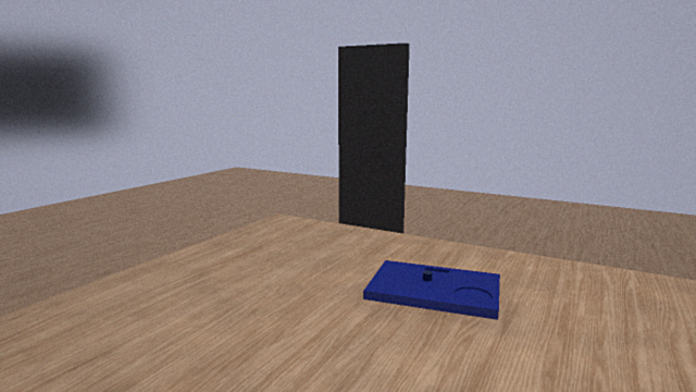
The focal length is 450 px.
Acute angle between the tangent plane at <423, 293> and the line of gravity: 89 degrees
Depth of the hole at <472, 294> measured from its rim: 0.3cm
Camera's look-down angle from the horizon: 13 degrees
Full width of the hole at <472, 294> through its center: 4.5cm
